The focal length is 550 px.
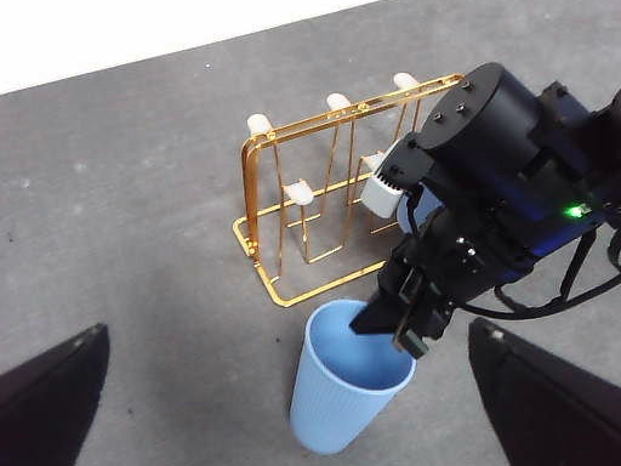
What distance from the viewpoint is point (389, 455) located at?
47.0 centimetres

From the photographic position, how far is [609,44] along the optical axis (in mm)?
865

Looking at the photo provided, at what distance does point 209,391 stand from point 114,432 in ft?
0.283

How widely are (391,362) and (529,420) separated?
0.316 metres

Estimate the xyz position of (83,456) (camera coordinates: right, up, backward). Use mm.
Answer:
(-191, -188, -460)

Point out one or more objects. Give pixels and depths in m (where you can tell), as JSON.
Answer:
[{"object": "held cup", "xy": [343, 390], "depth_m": 0.368}, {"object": "gold rack", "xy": [257, 180]}]

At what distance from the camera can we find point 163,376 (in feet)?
1.660

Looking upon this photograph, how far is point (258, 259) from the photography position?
58.2 centimetres

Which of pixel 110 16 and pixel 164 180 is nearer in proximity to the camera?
pixel 164 180

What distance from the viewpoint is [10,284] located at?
0.563 meters

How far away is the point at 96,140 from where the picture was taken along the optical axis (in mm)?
701

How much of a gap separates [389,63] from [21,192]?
0.535m

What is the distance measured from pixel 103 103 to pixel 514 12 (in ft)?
2.187

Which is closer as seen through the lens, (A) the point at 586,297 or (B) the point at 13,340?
(A) the point at 586,297

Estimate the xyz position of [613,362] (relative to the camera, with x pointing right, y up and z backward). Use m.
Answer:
(0.283, -0.121, -0.531)

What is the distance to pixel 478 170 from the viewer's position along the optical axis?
1.014 feet

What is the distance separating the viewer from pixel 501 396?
118 millimetres

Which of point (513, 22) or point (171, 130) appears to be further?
point (513, 22)
